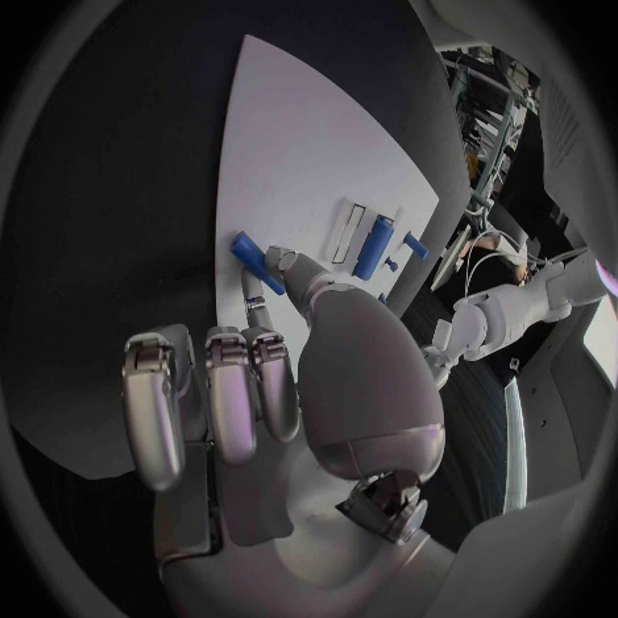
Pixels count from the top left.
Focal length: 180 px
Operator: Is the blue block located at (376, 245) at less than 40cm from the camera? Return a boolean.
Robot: true
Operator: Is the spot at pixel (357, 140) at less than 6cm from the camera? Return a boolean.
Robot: false
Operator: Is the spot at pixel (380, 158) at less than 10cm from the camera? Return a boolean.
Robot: false
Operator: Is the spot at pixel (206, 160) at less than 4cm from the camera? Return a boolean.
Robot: false
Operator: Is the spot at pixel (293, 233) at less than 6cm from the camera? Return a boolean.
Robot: false
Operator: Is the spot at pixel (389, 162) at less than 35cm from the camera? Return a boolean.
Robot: true
